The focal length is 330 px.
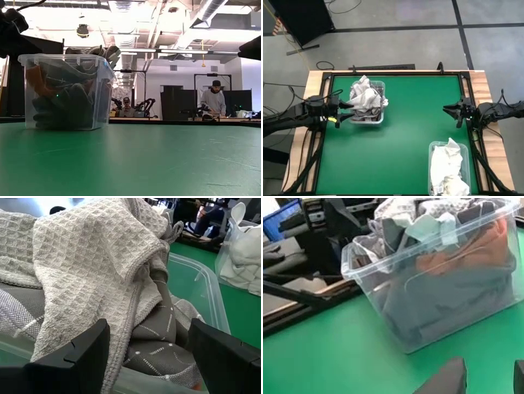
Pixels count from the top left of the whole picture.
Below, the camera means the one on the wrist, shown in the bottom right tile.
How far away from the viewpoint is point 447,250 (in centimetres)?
44.4

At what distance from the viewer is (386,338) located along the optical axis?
57.3 centimetres

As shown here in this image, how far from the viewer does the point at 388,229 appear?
16.43 inches

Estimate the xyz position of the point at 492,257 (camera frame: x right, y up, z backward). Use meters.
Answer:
(0.145, 0.056, -0.460)

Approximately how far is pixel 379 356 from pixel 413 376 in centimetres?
10.0

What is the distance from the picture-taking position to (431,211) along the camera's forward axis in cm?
41.9

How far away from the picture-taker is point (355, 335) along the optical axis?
633mm

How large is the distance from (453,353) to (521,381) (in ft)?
1.207

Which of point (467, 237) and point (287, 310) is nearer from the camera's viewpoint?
point (467, 237)

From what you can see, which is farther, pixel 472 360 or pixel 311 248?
pixel 311 248

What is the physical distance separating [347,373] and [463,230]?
0.280m

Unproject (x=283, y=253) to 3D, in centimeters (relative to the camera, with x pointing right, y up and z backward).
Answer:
(-35.2, 13.6, -115.8)

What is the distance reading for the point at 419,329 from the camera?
487 millimetres

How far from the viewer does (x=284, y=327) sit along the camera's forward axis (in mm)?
834

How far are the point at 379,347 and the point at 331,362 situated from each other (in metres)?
0.088

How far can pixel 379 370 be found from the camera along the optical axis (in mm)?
490

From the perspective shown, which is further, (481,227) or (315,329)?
(315,329)
